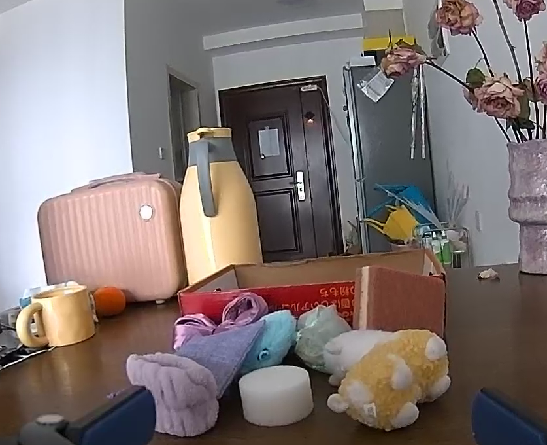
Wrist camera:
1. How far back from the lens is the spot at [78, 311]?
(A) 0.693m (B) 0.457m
(A)
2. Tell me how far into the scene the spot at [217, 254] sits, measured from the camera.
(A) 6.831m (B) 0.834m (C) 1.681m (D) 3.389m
(B)
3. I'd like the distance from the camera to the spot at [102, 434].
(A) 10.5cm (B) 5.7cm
(A)
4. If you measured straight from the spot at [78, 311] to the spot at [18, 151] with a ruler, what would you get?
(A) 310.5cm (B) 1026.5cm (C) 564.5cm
(A)
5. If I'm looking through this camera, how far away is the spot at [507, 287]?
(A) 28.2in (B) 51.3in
(A)
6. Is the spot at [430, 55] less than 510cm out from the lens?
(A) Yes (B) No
(A)
